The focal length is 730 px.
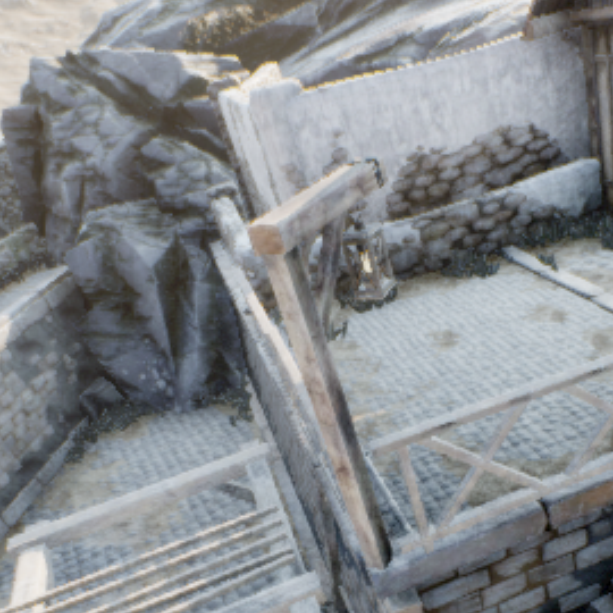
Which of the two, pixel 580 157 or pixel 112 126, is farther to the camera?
pixel 112 126

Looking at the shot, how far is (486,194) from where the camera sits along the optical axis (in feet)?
40.6

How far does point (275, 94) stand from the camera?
39.5ft

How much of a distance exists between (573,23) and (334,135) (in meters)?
3.80

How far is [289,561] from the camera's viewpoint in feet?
22.1

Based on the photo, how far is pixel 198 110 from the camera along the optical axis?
2041 cm

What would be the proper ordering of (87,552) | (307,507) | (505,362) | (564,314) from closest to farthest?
(505,362) → (564,314) → (307,507) → (87,552)

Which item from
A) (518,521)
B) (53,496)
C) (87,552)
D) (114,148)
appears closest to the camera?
(518,521)

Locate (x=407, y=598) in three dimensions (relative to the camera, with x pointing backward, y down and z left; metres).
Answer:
(-5.85, 2.50, -0.86)

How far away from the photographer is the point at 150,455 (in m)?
16.7

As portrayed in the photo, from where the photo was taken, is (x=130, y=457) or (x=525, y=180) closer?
(x=525, y=180)

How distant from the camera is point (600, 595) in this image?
6.58m

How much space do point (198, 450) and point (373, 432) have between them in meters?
8.87

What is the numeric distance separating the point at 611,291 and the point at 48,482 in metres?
13.0

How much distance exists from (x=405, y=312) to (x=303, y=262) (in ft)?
20.5

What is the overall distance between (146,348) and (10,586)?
7.13m

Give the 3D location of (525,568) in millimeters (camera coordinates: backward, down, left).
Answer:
(-6266, 2421, -2042)

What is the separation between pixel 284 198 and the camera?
12.7 metres

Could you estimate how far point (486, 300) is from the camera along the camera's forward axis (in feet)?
35.0

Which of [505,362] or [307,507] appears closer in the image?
[505,362]

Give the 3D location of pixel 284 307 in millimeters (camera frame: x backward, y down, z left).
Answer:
(-5153, 42, 130)

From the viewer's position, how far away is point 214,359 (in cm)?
1851

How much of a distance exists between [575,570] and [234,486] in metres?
4.26
